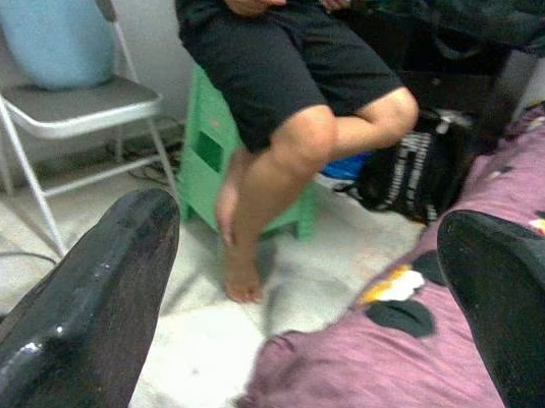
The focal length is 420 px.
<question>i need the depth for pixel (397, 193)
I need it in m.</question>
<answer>1.346m.</answer>
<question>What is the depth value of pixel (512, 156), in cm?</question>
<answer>106.2cm.</answer>
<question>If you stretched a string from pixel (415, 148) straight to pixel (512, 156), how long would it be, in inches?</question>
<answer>11.1in.</answer>
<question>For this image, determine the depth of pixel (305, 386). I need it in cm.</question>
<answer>49.8cm.</answer>
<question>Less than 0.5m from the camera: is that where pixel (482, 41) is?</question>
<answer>No.</answer>
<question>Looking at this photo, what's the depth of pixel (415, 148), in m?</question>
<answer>1.266m.</answer>
